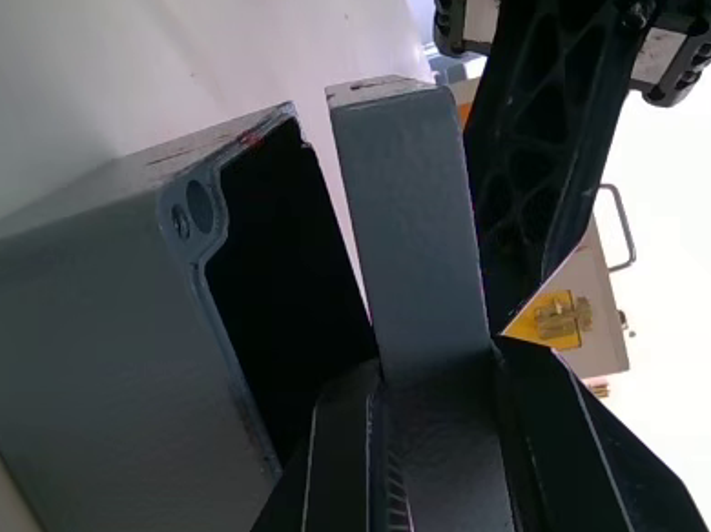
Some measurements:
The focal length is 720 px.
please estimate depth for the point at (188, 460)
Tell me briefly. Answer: From the lens, the point at (188, 460) is about 4.0 inches away.
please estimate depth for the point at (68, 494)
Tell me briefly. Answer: From the lens, the point at (68, 494) is about 4.2 inches away.
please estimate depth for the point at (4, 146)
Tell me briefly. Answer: From the lens, the point at (4, 146) is about 5.0 inches away.
